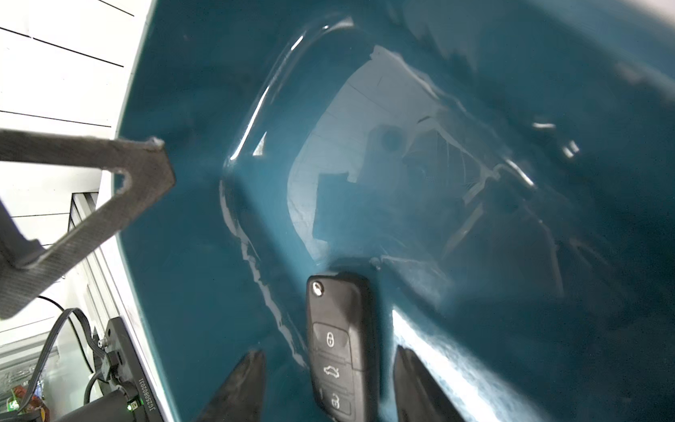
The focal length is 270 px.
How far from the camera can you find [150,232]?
14.6 centimetres

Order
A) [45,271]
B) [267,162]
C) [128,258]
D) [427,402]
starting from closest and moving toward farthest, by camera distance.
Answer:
[427,402], [45,271], [128,258], [267,162]

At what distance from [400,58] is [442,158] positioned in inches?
1.74

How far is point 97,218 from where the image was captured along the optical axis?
9.9cm

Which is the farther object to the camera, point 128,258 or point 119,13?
point 119,13

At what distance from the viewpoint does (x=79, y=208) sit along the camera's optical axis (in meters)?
0.372

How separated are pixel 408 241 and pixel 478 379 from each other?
55 mm

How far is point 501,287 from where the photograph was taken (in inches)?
3.98

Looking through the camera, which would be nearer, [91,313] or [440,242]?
[440,242]

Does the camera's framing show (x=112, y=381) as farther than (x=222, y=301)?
Yes

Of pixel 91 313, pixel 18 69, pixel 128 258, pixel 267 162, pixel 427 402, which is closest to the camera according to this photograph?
pixel 427 402

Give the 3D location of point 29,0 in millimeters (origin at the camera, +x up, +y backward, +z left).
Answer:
(182, -240, 286)

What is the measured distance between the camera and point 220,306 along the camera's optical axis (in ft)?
0.480

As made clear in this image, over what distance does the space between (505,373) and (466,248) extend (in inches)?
1.73

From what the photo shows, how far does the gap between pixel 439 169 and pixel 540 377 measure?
3.00 inches

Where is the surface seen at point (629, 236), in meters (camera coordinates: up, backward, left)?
(-0.007, -0.083, -0.086)

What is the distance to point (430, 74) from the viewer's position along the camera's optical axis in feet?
0.363

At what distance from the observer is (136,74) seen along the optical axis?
0.120 m

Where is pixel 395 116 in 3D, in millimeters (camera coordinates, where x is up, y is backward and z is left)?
(39, -119, -25)

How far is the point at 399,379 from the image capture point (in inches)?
3.49

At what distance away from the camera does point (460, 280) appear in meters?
0.109

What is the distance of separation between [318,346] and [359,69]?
122mm

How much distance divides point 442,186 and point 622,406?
0.269ft
